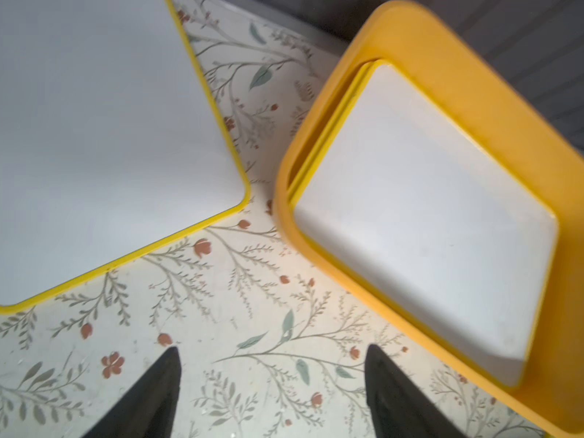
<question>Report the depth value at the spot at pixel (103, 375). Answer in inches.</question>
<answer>Approximately 6.8 in</answer>
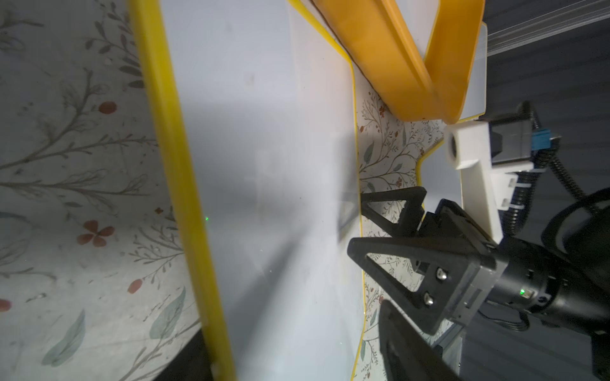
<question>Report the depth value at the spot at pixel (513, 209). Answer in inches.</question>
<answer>Approximately 6.7 in</answer>
